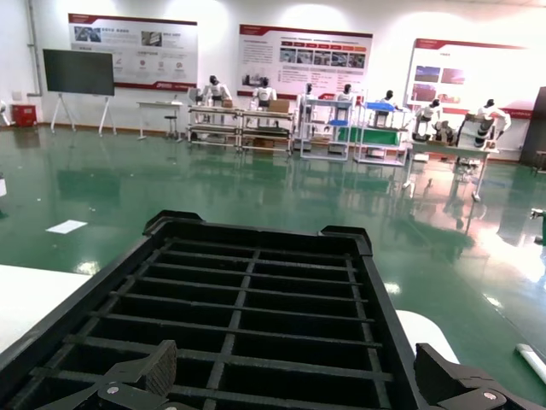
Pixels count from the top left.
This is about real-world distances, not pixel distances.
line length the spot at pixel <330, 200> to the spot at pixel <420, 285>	1.67 metres
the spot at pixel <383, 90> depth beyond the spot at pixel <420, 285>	3.88 metres
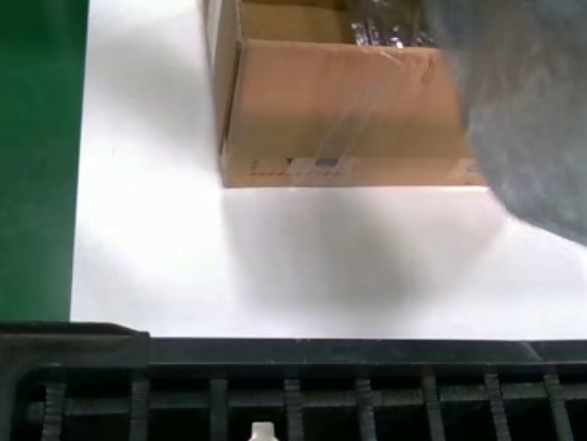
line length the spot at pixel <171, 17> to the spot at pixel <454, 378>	0.47 metres
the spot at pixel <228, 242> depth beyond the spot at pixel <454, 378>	0.17 metres
